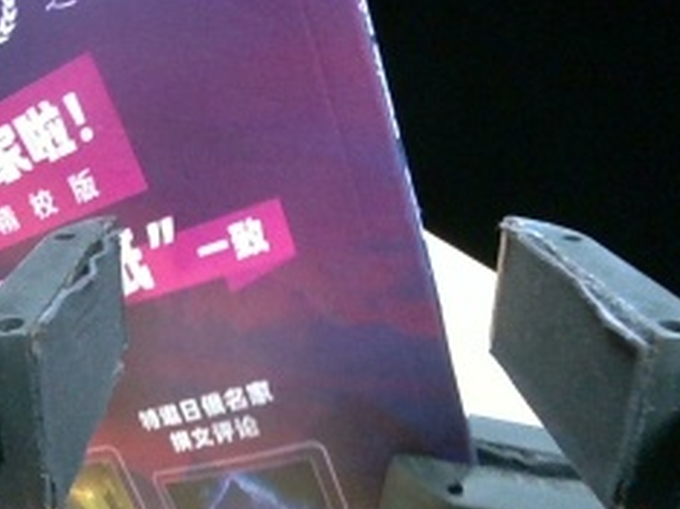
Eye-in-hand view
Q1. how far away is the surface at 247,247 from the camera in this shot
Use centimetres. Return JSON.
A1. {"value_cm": 10.4}

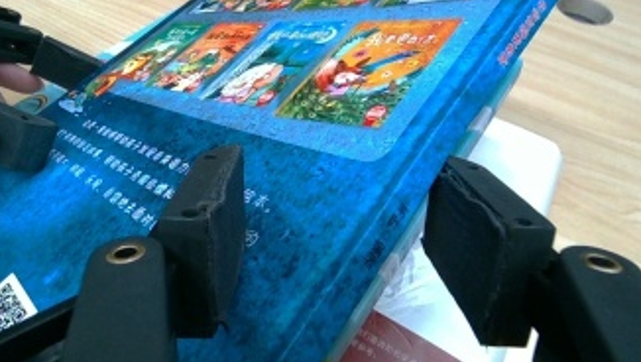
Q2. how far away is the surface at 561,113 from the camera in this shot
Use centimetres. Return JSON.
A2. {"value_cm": 31.2}

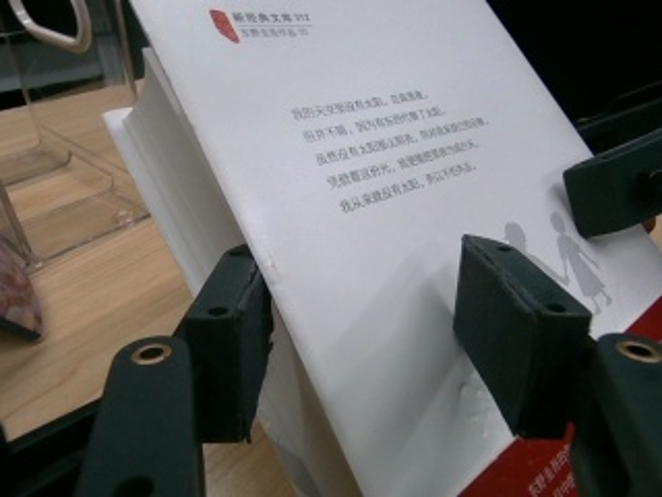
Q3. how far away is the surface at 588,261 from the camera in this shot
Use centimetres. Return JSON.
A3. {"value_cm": 14.8}

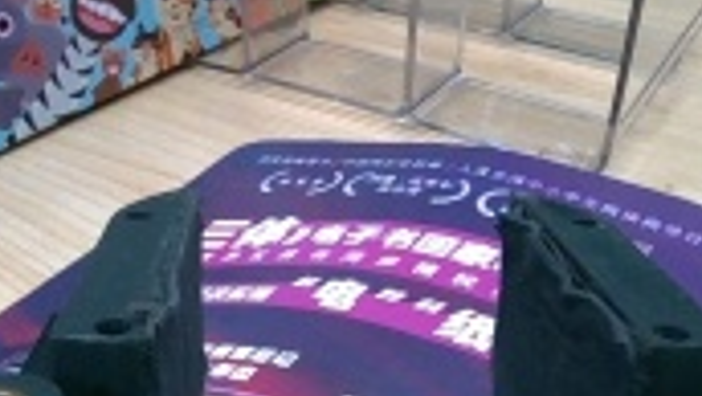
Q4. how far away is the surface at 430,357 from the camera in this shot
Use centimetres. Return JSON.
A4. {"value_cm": 18.5}

